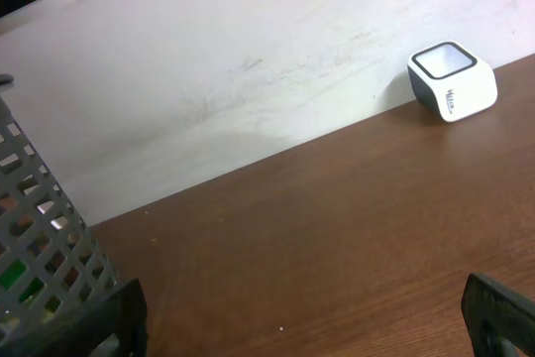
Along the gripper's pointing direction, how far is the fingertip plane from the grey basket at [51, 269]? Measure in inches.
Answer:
6.2 inches
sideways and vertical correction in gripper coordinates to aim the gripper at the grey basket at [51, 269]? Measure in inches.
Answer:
left by 9.3 inches and down by 5.2 inches
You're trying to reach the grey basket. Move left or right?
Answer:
left
